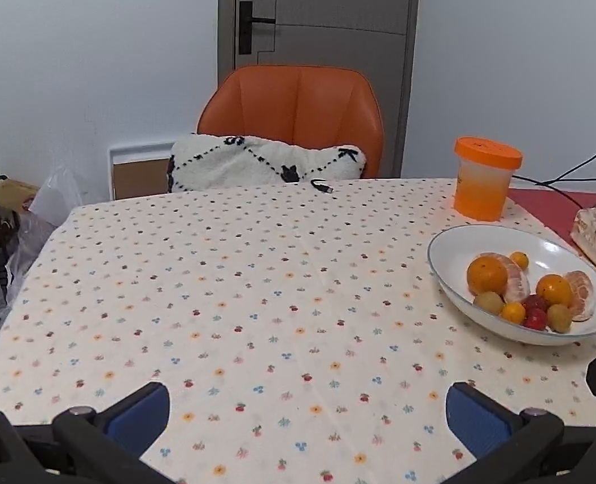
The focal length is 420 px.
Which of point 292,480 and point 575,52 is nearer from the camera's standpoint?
point 292,480

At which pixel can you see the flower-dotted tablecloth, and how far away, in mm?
[258,305], 379 mm

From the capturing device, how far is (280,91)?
106.4cm

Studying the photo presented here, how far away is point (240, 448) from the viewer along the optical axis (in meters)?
0.24

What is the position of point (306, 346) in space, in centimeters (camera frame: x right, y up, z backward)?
(0.6, -8.4, -33.3)

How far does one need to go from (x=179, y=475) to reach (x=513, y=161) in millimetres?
543

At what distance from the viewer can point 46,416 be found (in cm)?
24.8

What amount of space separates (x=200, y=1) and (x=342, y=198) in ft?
4.46

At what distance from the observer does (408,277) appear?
428 millimetres

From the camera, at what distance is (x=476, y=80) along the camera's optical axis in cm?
138.2

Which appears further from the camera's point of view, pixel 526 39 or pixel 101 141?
pixel 101 141

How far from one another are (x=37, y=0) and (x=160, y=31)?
577 mm

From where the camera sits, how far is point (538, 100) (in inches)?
43.19

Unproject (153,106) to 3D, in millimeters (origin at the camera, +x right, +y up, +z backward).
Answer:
(-607, 579, -1641)

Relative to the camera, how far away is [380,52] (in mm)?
1760

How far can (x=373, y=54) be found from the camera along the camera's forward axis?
5.757 feet

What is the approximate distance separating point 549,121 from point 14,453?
53.46 inches

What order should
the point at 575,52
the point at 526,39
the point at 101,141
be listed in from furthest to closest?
the point at 101,141 → the point at 526,39 → the point at 575,52
